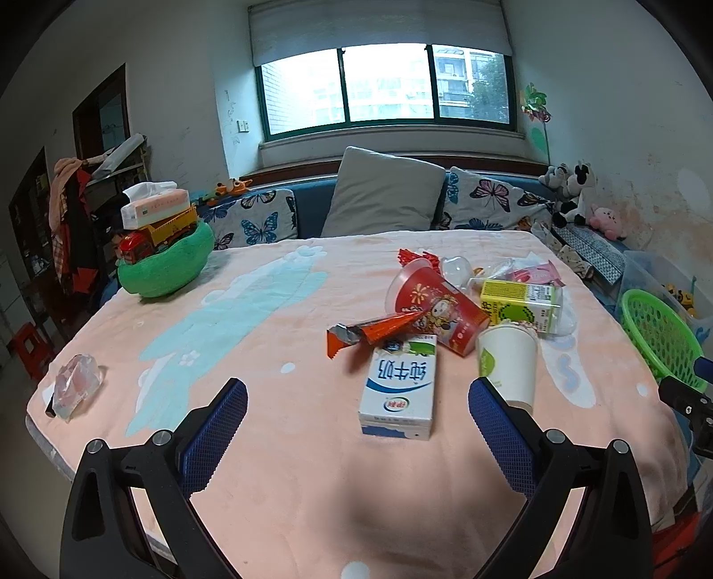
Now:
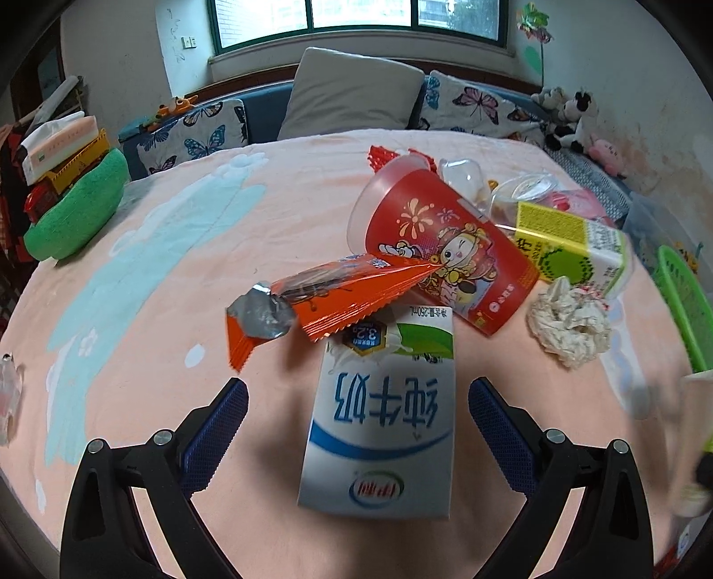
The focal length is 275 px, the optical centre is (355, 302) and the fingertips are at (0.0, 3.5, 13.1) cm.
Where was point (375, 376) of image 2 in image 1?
[397, 361]
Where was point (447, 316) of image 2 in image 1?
[433, 339]
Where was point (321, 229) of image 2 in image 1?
[367, 302]
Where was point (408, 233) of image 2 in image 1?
[416, 301]
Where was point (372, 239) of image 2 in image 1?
[398, 305]
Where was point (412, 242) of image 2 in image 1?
[418, 306]
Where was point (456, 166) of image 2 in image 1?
[451, 261]
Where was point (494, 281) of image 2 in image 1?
[459, 321]
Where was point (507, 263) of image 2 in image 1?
[466, 312]
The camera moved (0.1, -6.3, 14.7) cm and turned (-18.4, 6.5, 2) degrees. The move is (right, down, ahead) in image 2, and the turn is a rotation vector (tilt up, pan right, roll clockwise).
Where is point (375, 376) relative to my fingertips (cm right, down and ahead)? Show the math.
Match in image 1: (397, 361)
Lens distortion: small
Corrected for the turn = (397, 361) rotated by (18.4, -6.5, -2) degrees = (365, 271)
Shift in y = 271 - 376 = -105 px
Pixels from centre = 271 - 302 = -31 px
Depth = (focal length * move down - pixels from centre * move ahead) / shift = (275 * (-6.3) - (-31) * 14.7) / (-105) = (-1732.5 - (-455.7)) / (-105) = -1276.8 / (-105) = 12.2 cm
Right of the camera = (x - centre x) * depth / focal length = (375 - 355) * 12.2 / 275 = 0.9 cm
Down from the camera = (y - centre y) * depth / focal length = (376 - 302) * 12.2 / 275 = 3.3 cm
From the fingertips = (right, down, depth) - fingertips = (0.9, 3.3, 12.2) - (0.0, 3.5, 13.1) = (0.9, -0.2, -0.9) cm
Between the fingers? yes
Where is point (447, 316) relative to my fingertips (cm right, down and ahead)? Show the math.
Match in image 1: (433, 339)
Lens distortion: small
Corrected for the turn = (433, 339) rotated by (18.4, -6.5, -2) degrees = (400, 248)
Shift in y = 248 - 316 = -68 px
Pixels from centre = 248 - 302 = -54 px
Depth = (focal length * move down - pixels from centre * move ahead) / shift = (275 * (-6.3) - (-54) * 14.7) / (-68) = (-1732.5 - (-793.8)) / (-68) = -938.7 / (-68) = 13.8 cm
Right of the camera ≈ 4.8 cm
Down from the camera ≈ 0.7 cm
From the fingertips = (right, down, depth) - fingertips = (4.8, 0.7, 13.8) - (0.0, 3.5, 13.1) = (4.8, -2.8, 0.7) cm
Between the fingers? no
